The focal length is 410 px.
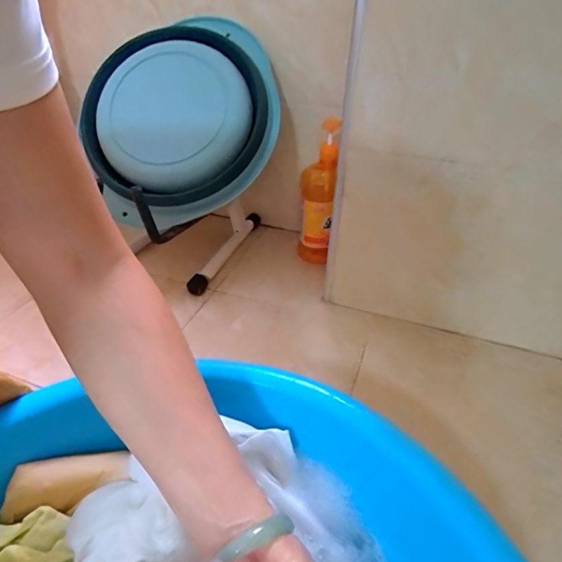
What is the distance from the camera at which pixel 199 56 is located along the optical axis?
2.403 feet

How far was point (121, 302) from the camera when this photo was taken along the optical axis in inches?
11.02

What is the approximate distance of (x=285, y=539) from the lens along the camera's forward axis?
27.1 centimetres

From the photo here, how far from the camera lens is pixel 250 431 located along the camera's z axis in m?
0.378

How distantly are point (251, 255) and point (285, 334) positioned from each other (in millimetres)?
304

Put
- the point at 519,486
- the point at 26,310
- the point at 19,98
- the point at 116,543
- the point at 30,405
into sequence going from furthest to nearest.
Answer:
the point at 26,310
the point at 519,486
the point at 30,405
the point at 116,543
the point at 19,98

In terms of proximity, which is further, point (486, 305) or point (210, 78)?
point (210, 78)

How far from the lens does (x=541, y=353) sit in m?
0.649

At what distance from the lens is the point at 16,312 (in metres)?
0.719

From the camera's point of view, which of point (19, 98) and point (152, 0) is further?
point (152, 0)

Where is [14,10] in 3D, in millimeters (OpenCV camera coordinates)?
(-125, -126, 191)

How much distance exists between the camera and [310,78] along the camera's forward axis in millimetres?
741

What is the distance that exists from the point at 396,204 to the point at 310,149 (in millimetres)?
235

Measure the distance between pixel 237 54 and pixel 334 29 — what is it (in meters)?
0.179

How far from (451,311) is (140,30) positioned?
0.792 meters

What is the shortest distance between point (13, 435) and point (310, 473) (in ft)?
0.865

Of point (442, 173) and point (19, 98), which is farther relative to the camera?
point (442, 173)

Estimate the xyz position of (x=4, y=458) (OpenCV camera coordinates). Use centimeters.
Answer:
(-23.8, 15.3, 34.7)

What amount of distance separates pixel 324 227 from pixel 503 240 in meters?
0.312

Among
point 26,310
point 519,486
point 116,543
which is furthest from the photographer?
point 26,310

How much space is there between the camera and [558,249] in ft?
1.912

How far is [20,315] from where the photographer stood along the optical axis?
720 millimetres

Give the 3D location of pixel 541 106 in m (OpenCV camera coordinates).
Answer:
(0.318, -0.214, 0.500)
